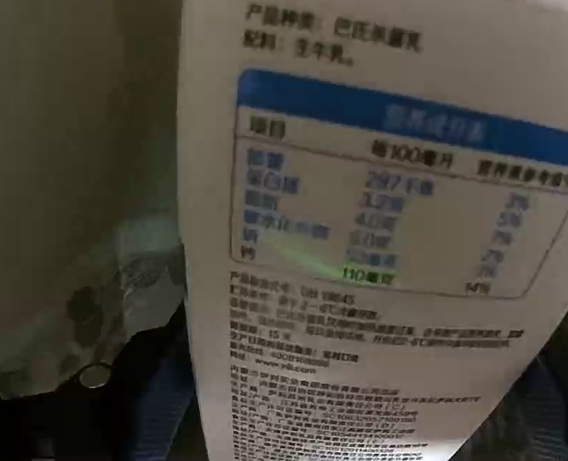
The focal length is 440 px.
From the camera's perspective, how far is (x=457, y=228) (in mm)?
58

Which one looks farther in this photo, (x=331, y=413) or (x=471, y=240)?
(x=331, y=413)

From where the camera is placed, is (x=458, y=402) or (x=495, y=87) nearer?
(x=495, y=87)

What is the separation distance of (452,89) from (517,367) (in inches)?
2.29

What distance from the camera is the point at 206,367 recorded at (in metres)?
0.084

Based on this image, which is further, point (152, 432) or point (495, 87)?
point (152, 432)

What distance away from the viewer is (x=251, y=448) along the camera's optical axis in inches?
4.01

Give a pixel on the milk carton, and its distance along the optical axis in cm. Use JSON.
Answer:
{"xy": [390, 157], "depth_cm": 5.3}

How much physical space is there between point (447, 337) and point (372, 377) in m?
0.017

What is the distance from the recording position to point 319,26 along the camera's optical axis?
0.148 feet

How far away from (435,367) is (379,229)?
34 millimetres

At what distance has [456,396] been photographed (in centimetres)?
8.1

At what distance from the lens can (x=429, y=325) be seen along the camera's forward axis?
0.228ft

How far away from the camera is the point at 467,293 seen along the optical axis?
0.065m

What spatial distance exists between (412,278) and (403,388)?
2.9cm

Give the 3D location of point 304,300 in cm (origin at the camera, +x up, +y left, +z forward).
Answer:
(-1.1, -0.3, 6.9)

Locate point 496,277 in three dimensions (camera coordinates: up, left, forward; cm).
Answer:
(-0.8, -3.2, 6.2)

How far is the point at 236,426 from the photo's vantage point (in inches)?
3.78
